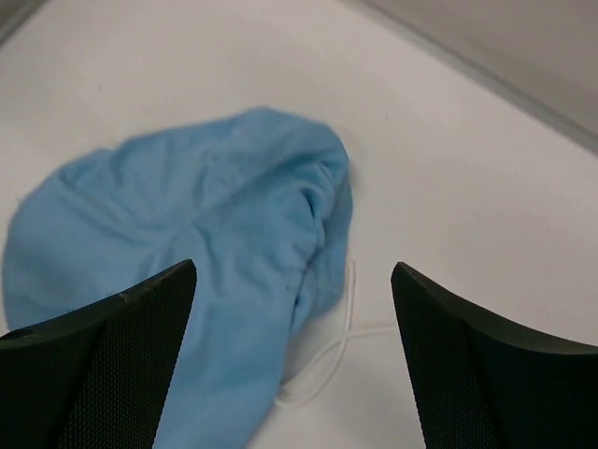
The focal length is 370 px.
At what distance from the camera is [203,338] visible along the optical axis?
0.367m

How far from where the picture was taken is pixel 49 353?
66mm

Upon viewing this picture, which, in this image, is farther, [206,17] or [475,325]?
[206,17]

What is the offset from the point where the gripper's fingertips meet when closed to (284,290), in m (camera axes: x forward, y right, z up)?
(0.219, -0.017, -0.050)

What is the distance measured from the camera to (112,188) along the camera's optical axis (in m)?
0.413

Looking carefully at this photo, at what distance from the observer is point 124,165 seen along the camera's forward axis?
1.385 feet

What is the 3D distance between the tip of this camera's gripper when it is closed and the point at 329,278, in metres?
0.253

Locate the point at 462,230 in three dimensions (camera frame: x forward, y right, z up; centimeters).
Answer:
(41.4, 17.5, -1.0)

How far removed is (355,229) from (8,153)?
443 mm

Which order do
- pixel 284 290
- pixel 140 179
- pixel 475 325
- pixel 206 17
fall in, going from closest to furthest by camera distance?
pixel 475 325, pixel 284 290, pixel 140 179, pixel 206 17

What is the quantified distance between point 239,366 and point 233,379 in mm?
16

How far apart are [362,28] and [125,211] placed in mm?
372

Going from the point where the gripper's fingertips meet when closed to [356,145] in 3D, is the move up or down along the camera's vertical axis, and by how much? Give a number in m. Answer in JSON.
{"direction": "up", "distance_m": 0.111}

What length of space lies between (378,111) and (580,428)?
434 mm

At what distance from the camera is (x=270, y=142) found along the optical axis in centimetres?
40.6

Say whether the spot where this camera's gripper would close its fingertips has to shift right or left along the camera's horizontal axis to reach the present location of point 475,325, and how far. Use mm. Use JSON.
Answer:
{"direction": "right", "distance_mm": 44}

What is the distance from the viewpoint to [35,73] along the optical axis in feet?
1.576

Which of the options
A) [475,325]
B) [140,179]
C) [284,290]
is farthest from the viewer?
[140,179]

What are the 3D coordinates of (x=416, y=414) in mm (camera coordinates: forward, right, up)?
(374, 112, -198)

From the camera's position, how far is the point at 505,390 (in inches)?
2.54

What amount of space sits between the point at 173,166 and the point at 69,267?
0.152m

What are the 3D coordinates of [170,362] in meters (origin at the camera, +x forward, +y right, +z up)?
(0.124, -0.046, -0.048)

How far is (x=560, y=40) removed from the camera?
0.371 m

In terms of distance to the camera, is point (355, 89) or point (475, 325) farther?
point (355, 89)

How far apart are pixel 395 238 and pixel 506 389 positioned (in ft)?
1.171

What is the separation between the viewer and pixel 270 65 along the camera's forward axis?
1.538ft

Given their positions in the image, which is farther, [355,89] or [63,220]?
[355,89]
